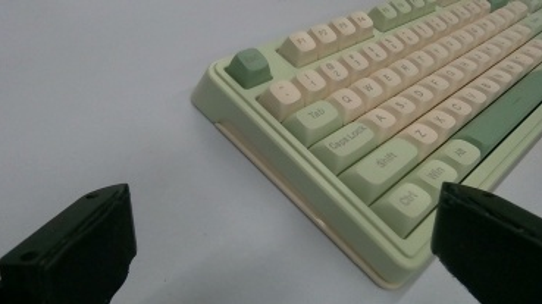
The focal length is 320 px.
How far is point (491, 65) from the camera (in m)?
0.21
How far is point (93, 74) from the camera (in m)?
0.21
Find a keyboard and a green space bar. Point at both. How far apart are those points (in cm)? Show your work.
Keyboard: at (397, 100), depth ≈ 17.1 cm
Green space bar: at (483, 132), depth ≈ 16.5 cm
Gap in the image plane ≈ 4.6 cm
Depth gap = 17.1 − 16.5 = 0.6 cm
Straight-line distance = √(gap in the image plane² + depth gap²) = √(4.6² + 0.6²) = 4.6 cm
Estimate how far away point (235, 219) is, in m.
0.15
